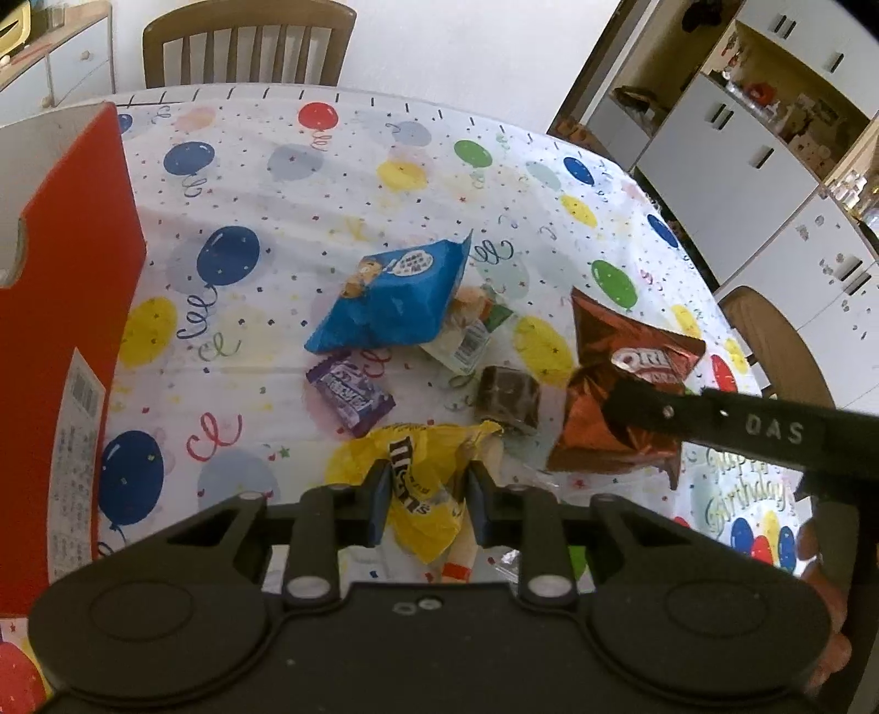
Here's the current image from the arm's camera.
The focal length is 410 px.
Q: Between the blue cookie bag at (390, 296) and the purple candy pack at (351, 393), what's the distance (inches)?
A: approx. 1.9 inches
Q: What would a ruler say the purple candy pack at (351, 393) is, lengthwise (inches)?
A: approx. 1.6 inches
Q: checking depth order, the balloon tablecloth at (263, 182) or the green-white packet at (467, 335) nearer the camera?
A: the green-white packet
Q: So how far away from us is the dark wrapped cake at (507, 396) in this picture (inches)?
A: approx. 7.8 inches
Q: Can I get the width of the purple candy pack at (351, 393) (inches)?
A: approx. 0.9 inches
